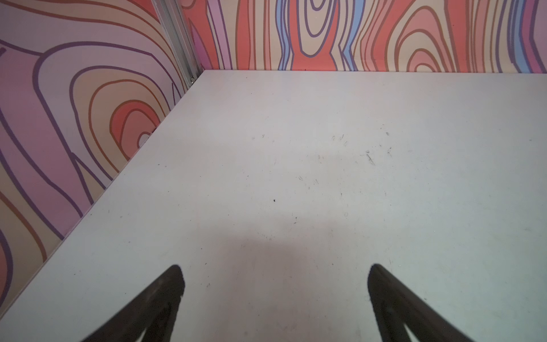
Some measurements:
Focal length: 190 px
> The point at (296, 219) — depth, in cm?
Estimated at 18.7 centimetres.
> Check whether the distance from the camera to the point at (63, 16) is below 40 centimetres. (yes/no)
Yes.
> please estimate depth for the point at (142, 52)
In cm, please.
Its depth is about 33.4 centimetres.
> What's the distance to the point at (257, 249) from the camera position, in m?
Roughly 0.172 metres.
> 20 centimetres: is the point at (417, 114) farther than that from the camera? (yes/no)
Yes.
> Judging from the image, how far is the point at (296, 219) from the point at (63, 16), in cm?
Roughly 35.1 centimetres in a straight line.
